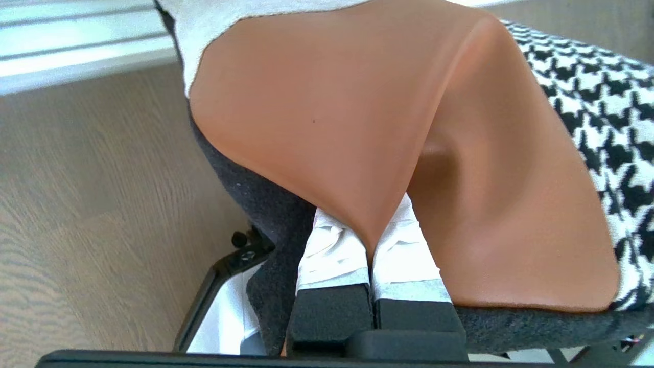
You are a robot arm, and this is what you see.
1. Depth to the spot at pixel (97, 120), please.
About 568mm
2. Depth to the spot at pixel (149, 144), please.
About 605mm
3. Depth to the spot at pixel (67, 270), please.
About 567mm
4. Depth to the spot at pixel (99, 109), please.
About 569mm
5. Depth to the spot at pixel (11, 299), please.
About 537mm
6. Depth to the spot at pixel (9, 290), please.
About 534mm
